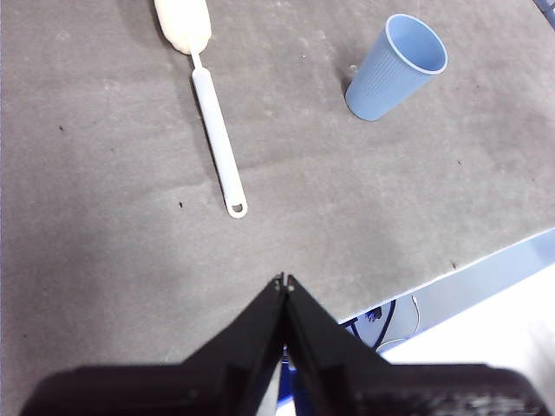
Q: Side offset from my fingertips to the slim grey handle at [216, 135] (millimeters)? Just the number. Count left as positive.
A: +67
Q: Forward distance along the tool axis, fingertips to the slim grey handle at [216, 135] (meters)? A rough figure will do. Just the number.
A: 0.28
